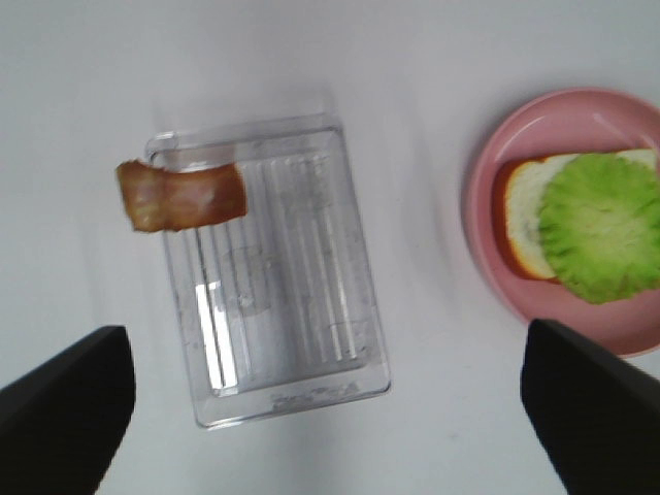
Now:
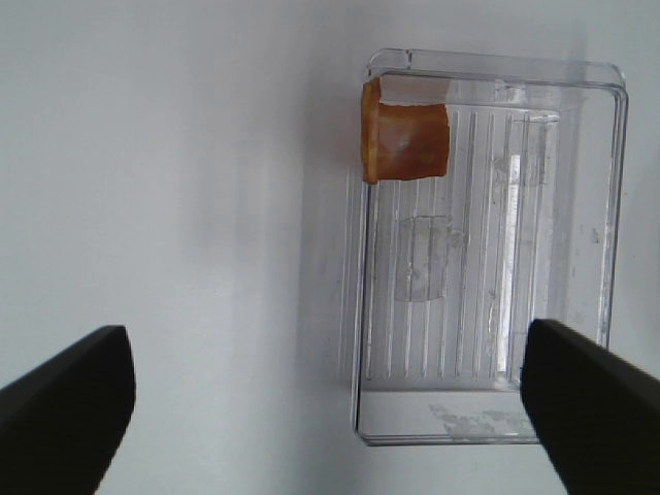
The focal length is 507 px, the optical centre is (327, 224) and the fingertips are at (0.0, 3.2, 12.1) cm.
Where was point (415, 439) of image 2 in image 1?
[247, 419]
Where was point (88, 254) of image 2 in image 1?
out of view
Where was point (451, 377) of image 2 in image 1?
[289, 369]
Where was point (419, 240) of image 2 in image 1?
[240, 268]
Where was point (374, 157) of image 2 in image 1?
[146, 213]
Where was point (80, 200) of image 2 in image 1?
out of view
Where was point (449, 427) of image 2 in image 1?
[276, 405]
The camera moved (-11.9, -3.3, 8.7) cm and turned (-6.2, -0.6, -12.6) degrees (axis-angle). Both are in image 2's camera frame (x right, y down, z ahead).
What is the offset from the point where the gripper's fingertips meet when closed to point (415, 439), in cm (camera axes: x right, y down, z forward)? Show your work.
Match in image 1: (247, 419)
Lens distortion: small
Corrected for the turn = (247, 419) rotated by (6.2, 0.6, 12.6) degrees = (222, 338)
Shift in x = 222 − 415 = -193 px
Pixels from centre = 222 − 327 = -105 px
Depth = (focal length × move right − pixels from centre × move ahead) / shift = (507 × (-11.9) − (-105) × 8.7) / (-193) = (-6033.3 − (-913.5)) / (-193) = -5119.8 / (-193) = 26.5 cm
Right of the camera ≈ 4.5 cm
Down from the camera ≈ 11.1 cm
Offset = (right, down, depth) − fingertips = (4.5, 11.1, 26.5) − (0.0, 3.2, 12.1) = (4.5, 7.9, 14.4) cm
Between the fingers? no
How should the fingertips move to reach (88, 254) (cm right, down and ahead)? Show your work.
Match in image 1: out of view, so can't triangulate
Depth ≈ 28.1 cm
Right of the camera ≈ -13.1 cm
Down from the camera ≈ 1.6 cm
Offset = (right, down, depth) − fingertips = (-13.1, 1.6, 28.1) − (0.0, 3.2, 12.1) = (-13.1, -1.6, 16.0) cm
Between the fingers? no
